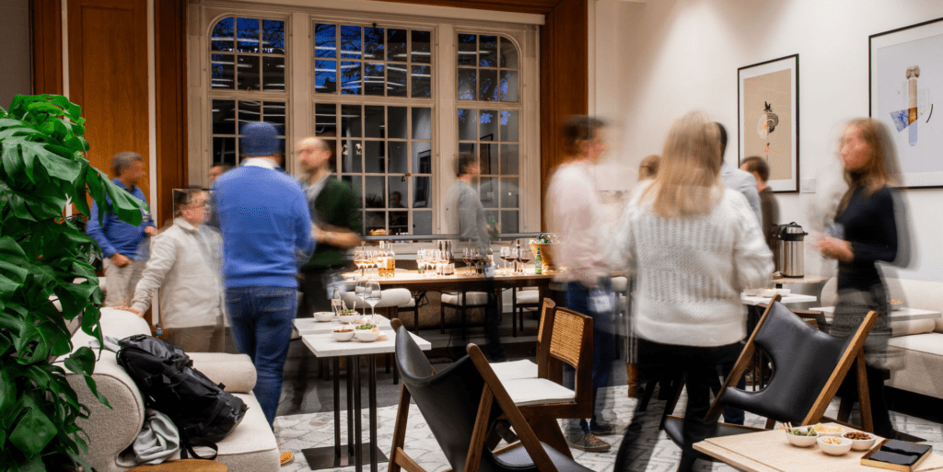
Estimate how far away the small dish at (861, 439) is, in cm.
178.0
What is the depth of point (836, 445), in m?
1.747
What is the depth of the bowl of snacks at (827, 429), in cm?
186.7
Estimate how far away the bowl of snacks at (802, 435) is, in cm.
181.5
